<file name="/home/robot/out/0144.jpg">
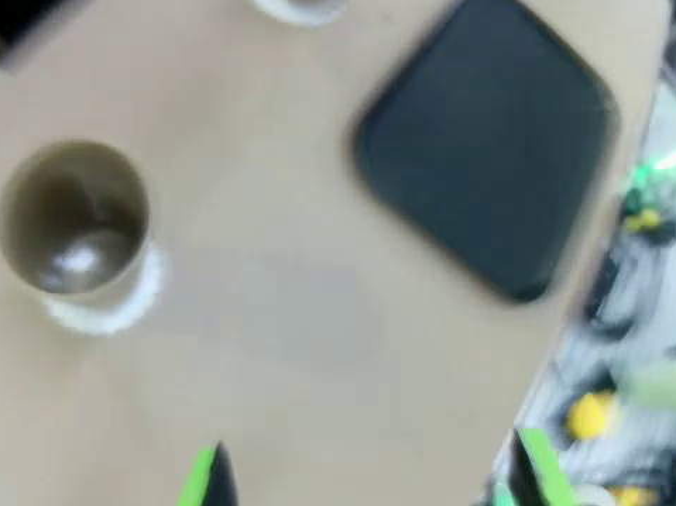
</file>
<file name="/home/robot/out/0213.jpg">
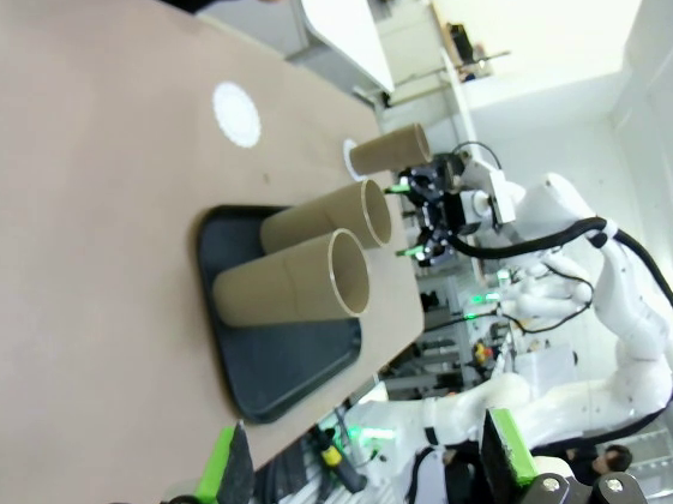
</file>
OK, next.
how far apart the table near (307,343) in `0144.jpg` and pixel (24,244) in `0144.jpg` 23.9 centimetres
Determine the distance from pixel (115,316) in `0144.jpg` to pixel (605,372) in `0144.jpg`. 68.0 centimetres
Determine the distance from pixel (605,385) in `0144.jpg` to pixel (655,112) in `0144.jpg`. 54.3 centimetres
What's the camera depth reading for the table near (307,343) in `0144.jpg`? 41.9 centimetres
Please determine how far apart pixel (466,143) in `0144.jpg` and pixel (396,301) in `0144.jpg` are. 18.3 centimetres
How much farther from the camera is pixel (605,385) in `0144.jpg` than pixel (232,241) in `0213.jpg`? 17.4 centimetres
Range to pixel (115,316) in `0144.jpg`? 37.3 centimetres
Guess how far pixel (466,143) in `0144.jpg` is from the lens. 50.4 centimetres
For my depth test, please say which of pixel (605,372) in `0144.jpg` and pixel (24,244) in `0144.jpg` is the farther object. pixel (605,372) in `0144.jpg`
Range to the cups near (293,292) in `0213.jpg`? 40.5 centimetres
